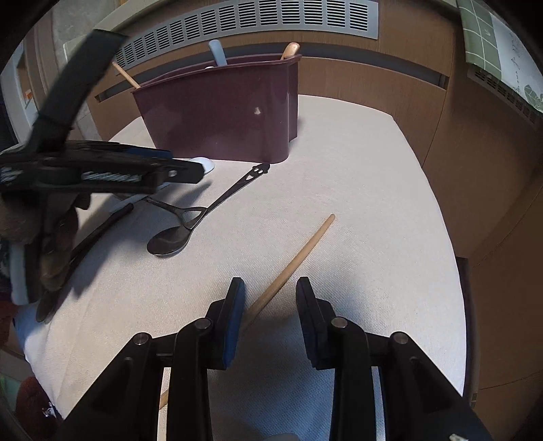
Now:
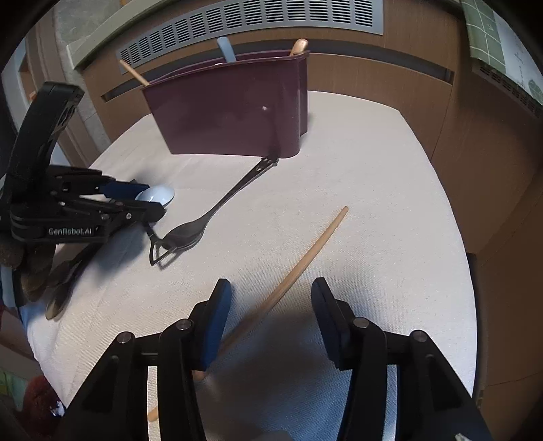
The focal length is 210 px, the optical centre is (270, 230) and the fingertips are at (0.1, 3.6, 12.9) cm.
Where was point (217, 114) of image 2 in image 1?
[206, 119]
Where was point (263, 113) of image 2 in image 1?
[253, 118]
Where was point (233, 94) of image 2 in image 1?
[222, 98]
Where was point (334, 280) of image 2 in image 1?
[320, 284]
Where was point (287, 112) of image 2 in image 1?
[276, 117]
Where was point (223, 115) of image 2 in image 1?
[213, 119]
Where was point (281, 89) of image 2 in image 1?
[270, 93]
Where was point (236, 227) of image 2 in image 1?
[222, 235]
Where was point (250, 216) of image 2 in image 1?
[236, 224]
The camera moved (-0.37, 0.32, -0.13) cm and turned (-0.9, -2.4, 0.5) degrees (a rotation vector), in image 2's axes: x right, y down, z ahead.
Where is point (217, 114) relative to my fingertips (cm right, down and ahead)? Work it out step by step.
Match in image 1: (206, 119)
Lens distortion: too large to triangulate
Depth by eye ≈ 18.1 cm
Right of the camera ≈ -5.3 cm
Down from the camera ≈ -11.5 cm
Offset = (right, down, depth) − fingertips = (-5.3, -11.5, 18.1) − (0.1, 3.6, 12.9) = (-5.4, -15.1, 5.2) cm
Between the fingers? no
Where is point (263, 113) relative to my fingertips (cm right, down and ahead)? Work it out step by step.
Match in image 1: (253, 118)
Lens distortion: too large to triangulate
Depth by eye ≈ 16.9 cm
Right of the camera ≈ -0.7 cm
Down from the camera ≈ -10.6 cm
Offset = (right, down, depth) − fingertips = (-0.7, -10.6, 16.9) − (0.1, 3.6, 12.9) = (-0.8, -14.2, 4.0) cm
Between the fingers? no
